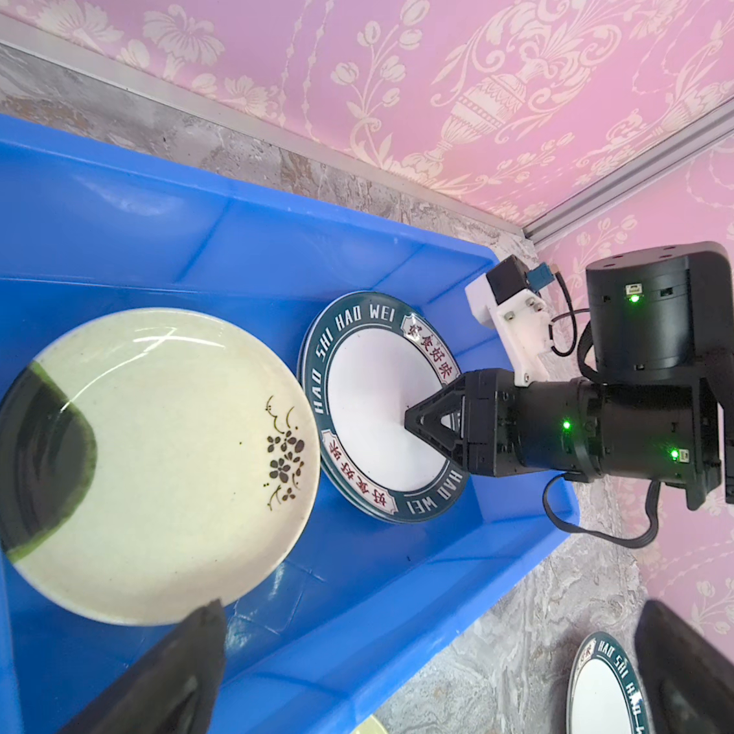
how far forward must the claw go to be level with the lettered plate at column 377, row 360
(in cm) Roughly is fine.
Still 27 cm.
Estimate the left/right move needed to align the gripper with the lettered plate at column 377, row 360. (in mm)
Around 42 mm to the left.
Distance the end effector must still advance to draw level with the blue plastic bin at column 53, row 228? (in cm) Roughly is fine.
Something like 14 cm.
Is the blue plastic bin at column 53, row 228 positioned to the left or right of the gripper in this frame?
That's left.
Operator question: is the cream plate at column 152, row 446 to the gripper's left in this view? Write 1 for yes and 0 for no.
1
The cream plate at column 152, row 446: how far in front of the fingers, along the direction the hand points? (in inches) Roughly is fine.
It's 5 in.
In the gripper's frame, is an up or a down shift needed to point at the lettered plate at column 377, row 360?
Move the gripper down.
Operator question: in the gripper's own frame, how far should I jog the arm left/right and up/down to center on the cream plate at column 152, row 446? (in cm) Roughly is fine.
Go 15 cm to the left and 5 cm down.
